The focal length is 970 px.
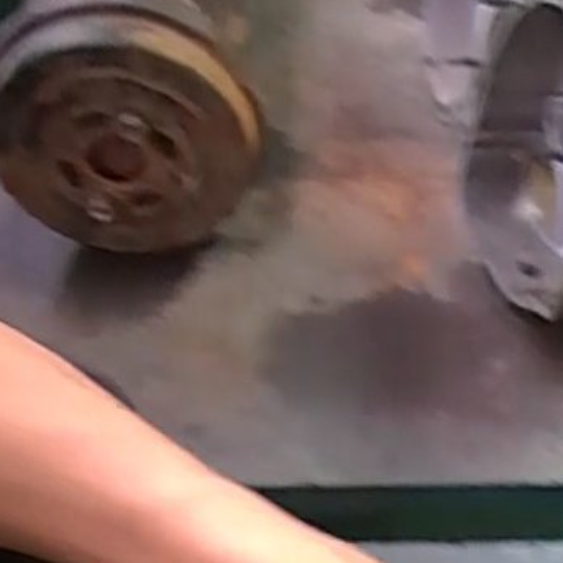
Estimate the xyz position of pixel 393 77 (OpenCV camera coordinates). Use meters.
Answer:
(0.136, -0.247, 1.192)

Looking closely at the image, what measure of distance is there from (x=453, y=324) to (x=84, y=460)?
652mm

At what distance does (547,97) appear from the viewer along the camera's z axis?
0.926 m

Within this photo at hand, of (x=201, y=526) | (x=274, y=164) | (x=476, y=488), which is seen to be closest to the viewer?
(x=201, y=526)

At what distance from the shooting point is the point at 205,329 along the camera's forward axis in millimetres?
914

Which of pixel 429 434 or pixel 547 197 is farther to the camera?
pixel 547 197

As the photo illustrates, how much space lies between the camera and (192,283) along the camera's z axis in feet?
3.074

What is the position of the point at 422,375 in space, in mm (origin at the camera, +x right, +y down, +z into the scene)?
(126, 83, 860)

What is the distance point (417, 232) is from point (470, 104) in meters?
0.147

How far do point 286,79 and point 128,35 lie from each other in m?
0.419

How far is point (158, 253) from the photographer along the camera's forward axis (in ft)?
3.167

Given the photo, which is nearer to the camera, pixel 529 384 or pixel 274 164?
pixel 529 384

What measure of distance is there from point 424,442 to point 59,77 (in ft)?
1.436

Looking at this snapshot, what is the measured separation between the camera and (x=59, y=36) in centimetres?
82.5

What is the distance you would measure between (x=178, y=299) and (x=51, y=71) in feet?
0.775

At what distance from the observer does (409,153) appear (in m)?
1.060

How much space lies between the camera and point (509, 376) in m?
0.871

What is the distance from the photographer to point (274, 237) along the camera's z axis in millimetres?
983

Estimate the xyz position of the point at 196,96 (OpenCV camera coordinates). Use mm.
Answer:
(-72, -156, 838)

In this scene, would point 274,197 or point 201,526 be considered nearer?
point 201,526

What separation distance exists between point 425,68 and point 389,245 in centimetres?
24.3

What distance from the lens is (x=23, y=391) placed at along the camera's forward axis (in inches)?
12.96

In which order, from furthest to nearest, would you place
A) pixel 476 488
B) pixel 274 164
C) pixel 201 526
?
pixel 274 164 > pixel 476 488 > pixel 201 526
